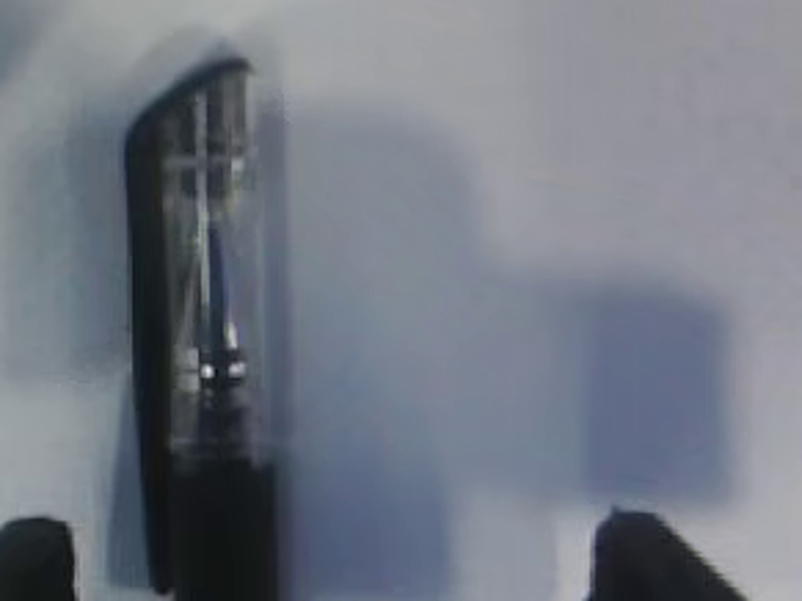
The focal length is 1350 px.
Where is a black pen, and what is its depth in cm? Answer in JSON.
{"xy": [191, 147], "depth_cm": 12.3}
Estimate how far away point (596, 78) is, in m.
0.12
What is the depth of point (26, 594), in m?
0.10
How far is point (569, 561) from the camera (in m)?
0.13
